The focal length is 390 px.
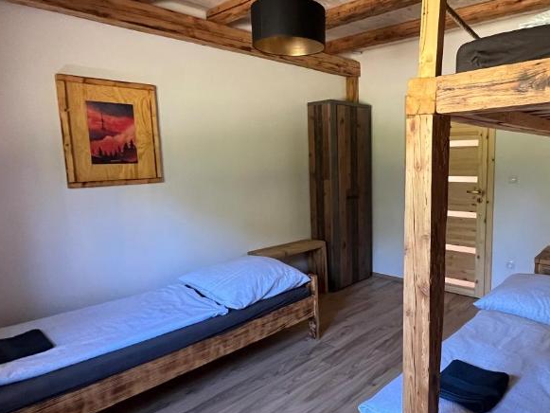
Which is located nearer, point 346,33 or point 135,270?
point 135,270

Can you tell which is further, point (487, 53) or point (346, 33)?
point (346, 33)

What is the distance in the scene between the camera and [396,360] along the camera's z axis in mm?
2718

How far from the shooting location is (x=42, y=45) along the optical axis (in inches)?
113

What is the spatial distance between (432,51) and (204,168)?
2.71m

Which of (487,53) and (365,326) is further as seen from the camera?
(365,326)

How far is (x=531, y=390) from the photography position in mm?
1476

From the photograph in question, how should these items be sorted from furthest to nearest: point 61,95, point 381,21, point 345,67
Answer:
point 345,67
point 381,21
point 61,95

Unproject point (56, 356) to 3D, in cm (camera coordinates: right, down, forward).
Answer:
(-106, 77, 225)

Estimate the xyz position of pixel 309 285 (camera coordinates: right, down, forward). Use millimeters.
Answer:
(316, 652, 3198)

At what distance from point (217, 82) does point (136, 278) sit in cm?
178

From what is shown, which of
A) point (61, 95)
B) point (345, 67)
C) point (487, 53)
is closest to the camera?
point (487, 53)

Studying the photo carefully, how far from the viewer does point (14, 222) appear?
2853 millimetres

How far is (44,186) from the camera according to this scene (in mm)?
2930

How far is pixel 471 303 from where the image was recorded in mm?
3665

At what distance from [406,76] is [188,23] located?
7.48 feet

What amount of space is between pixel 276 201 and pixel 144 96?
1.57 m

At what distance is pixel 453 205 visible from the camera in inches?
154

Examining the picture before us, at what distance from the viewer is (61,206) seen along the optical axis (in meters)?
3.00

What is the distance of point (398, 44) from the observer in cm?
420

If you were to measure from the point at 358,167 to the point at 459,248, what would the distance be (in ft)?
4.77

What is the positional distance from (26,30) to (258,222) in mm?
2221

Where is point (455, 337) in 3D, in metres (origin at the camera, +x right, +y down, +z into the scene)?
(1.04, 0.75, 2.04)
